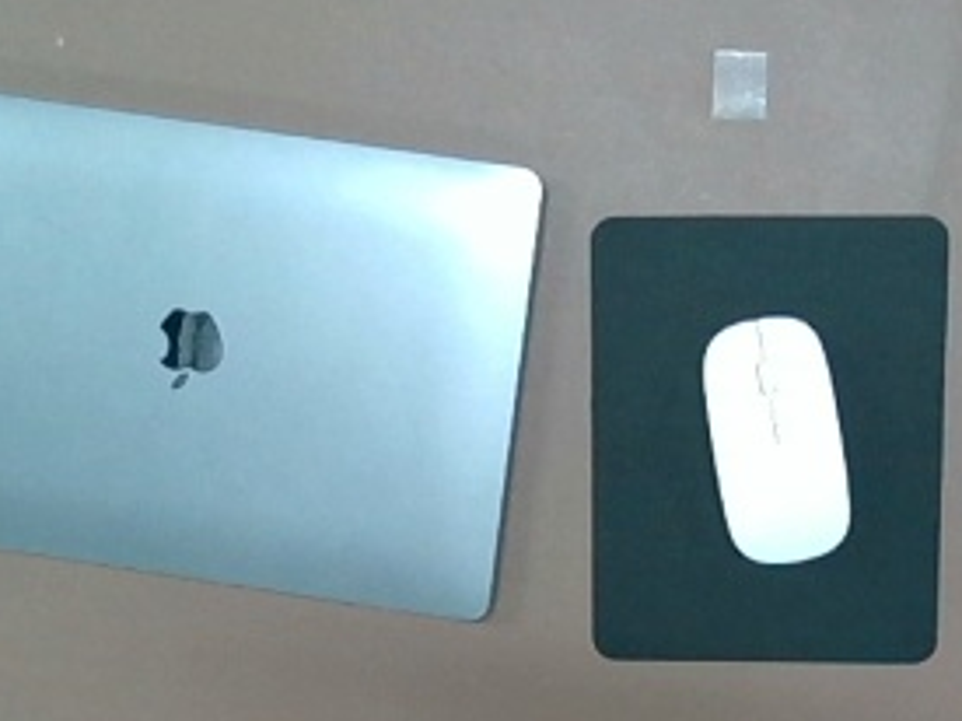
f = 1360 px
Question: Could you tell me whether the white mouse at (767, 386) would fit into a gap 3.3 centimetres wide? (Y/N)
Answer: N

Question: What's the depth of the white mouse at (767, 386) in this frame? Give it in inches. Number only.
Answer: 24.5

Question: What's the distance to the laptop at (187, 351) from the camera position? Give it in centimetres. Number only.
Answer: 62.9

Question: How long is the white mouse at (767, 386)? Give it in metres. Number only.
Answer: 0.113

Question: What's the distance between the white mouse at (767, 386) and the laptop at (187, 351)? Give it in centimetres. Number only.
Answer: 27.0

